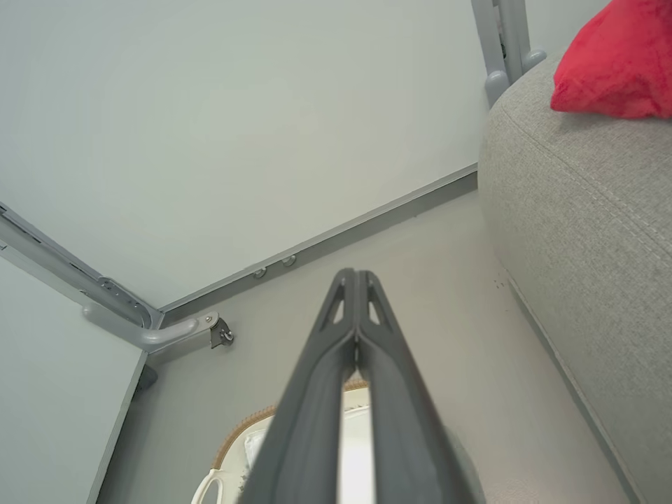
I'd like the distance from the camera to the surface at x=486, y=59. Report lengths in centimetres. 57.7cm.
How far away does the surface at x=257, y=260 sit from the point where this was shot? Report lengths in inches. 33.3in.
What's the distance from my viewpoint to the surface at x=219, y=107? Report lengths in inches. 23.8in.
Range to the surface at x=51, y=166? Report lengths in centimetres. 65.6cm.
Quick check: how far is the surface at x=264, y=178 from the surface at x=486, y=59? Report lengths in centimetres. 46.0cm.
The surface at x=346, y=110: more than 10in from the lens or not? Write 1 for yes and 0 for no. 1
